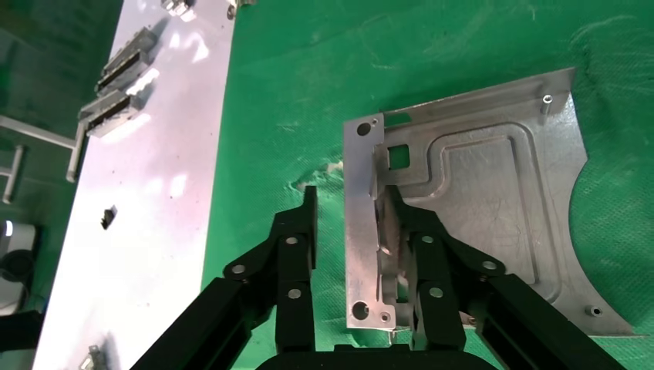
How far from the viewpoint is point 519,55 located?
190mm

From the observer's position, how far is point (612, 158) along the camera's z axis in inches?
6.18

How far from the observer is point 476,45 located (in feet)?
0.669
